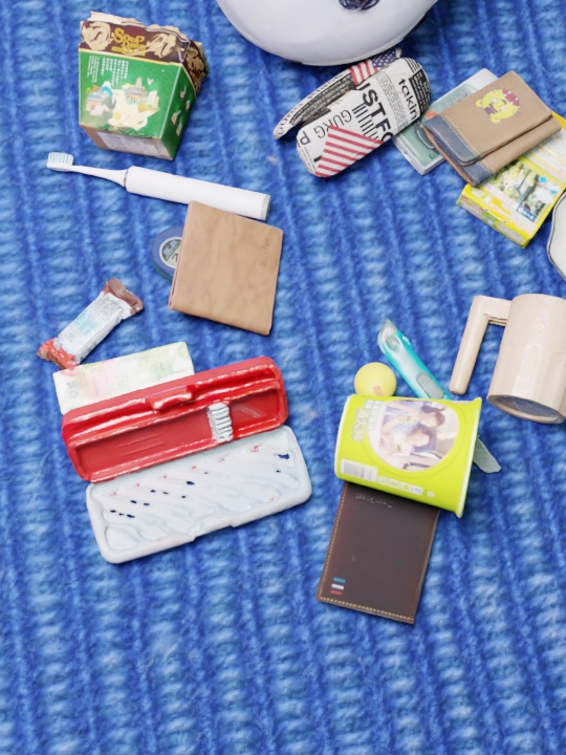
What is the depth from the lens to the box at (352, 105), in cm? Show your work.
Edges: (298, 153), (424, 69)
Actual size parallel to the image plane ~ 15.5 cm
Apparent size = sqrt((424 - 298)**2 + (153 - 69)**2) = 151 px
Focal length ~ 960 px
Distance = focal length * actual size / apparent size = 960 * 15.5 / 151 = 98.5 cm
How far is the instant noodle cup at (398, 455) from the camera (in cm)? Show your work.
Edges: (335, 455), (473, 455)
Actual size parallel to the image plane ~ 12.7 cm
Apparent size = 473 - 335 = 138 px
Distance = focal length * actual size / apparent size = 960 * 12.7 / 138 = 88.3 cm
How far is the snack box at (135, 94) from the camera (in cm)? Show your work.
Edges: (133, 18), (134, 154)
Actual size parallel to the image plane ~ 13.2 cm
Apparent size = sqrt((134 - 133)**2 + (154 - 18)**2) = 136 px
Distance = focal length * actual size / apparent size = 960 * 13.2 / 136 = 93.2 cm
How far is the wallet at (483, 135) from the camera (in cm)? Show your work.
Edges: (444, 157), (537, 95)
Actual size parallel to the image plane ~ 11.4 cm
Apparent size = sqrt((537 - 444)**2 + (157 - 95)**2) = 112 px
Distance = focal length * actual size / apparent size = 960 * 11.4 / 112 = 97.7 cm
